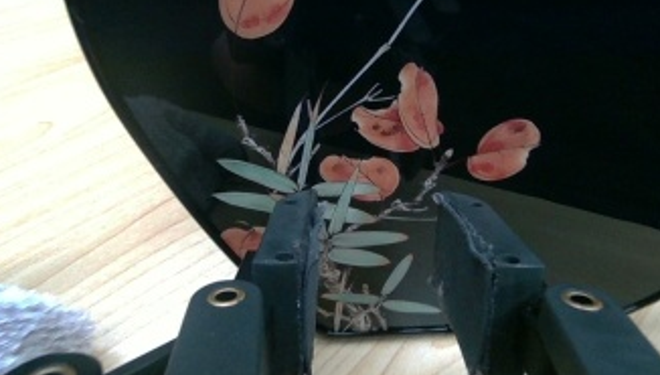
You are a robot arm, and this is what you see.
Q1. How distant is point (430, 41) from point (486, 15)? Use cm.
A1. They're about 1.3 centimetres apart.

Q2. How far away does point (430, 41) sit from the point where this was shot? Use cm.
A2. 9.6 centimetres from the camera.

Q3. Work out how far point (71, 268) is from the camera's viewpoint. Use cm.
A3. The depth is 17.5 centimetres.

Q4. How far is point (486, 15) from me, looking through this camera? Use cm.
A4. It's 9.3 centimetres away.

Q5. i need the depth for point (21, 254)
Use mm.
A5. Maybe 180 millimetres.

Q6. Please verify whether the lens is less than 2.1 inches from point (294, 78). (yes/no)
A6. no

